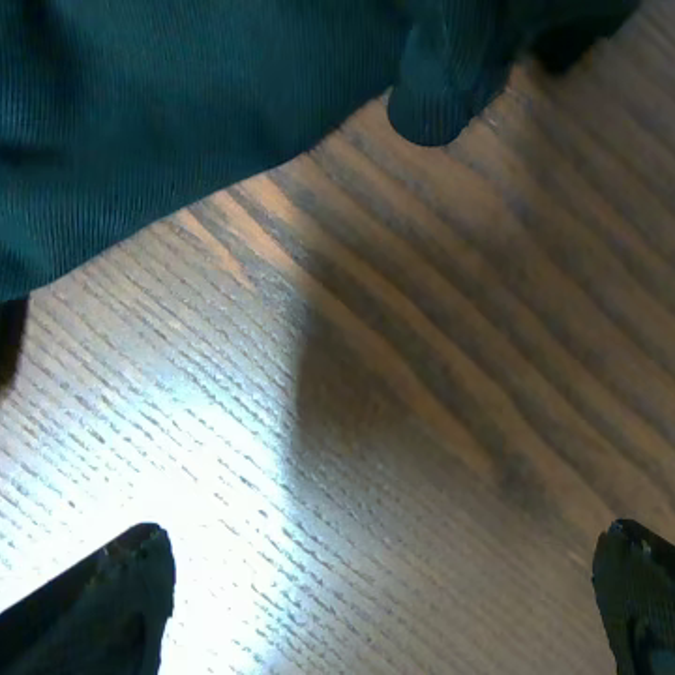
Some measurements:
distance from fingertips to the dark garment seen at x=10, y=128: 4 inches
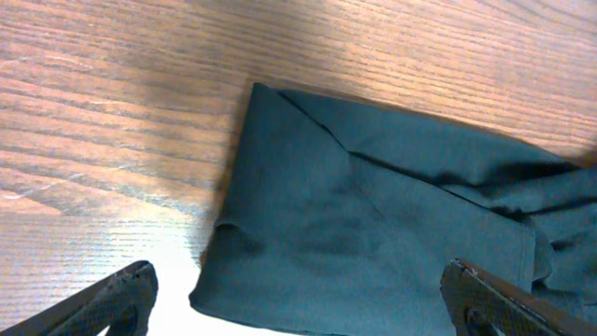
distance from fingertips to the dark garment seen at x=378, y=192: 6 inches
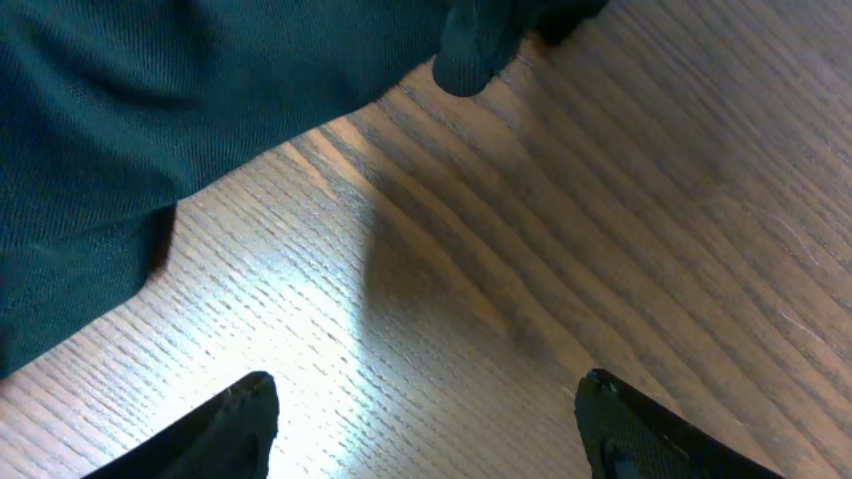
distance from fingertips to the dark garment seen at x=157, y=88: 4 inches
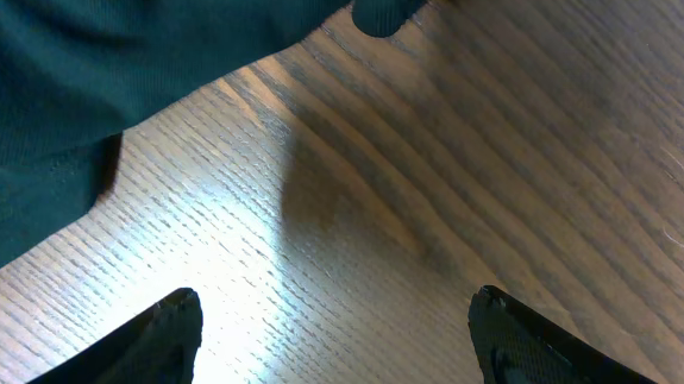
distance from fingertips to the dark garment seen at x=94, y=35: 4 inches
